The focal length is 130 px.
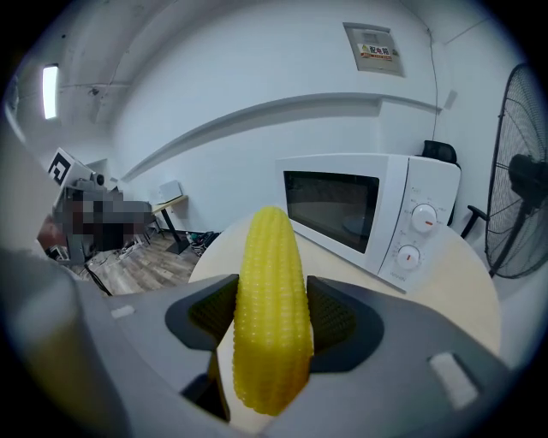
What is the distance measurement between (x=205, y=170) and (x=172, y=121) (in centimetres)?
75.5

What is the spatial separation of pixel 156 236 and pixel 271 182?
2741 mm

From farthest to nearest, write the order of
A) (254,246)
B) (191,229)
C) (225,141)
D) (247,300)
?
(191,229)
(225,141)
(254,246)
(247,300)

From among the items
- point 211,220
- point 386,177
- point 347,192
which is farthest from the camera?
point 211,220

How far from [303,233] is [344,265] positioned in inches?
6.38

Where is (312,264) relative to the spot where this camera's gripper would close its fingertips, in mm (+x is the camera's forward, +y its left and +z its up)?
(214, -107, -79)

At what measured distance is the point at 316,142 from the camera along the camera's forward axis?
1041 millimetres

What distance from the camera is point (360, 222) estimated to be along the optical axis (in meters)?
0.238

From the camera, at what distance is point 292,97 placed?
80.8 centimetres

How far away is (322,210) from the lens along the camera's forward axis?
32.0 cm

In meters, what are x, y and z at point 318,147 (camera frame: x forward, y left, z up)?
(1.055, -0.396, 0.608)

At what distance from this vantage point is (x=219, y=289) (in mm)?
62

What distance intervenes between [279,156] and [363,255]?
3.752ft

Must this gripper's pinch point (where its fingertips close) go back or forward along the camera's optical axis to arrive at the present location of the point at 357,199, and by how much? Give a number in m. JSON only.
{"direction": "forward", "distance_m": 0.122}

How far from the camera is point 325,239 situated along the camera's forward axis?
0.338 metres

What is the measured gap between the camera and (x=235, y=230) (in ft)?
1.781

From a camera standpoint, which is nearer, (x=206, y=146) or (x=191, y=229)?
(x=206, y=146)

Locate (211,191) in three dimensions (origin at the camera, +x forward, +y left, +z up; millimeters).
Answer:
(1554, 813, 305)

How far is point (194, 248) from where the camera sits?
1560 mm

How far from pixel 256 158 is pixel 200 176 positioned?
813 millimetres

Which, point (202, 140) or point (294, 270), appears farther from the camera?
point (202, 140)

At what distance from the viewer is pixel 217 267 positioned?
1.159 ft

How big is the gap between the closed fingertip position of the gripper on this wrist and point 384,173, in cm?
22.8

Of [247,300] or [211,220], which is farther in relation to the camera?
[211,220]

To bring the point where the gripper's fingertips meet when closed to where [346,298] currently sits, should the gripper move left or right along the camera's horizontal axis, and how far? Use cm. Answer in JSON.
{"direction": "right", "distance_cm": 4.2}

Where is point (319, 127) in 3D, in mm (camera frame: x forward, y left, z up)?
(974, -402, 774)

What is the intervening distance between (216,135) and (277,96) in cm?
77.7
